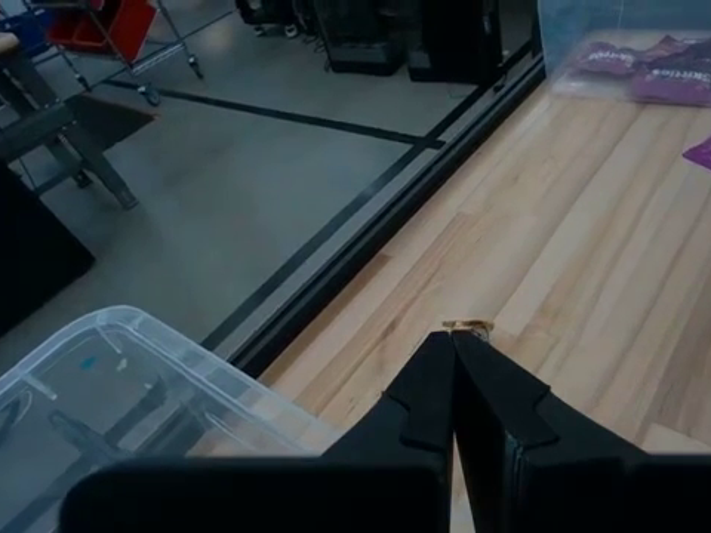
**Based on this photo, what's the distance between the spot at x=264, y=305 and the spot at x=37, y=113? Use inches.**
55.3 in

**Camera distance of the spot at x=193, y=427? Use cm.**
33.3 cm

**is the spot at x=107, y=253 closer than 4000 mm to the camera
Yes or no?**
Yes

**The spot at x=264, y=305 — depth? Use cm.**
171.9 cm

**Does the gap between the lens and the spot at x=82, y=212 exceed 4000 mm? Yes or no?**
No

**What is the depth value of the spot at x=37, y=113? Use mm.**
2198 mm

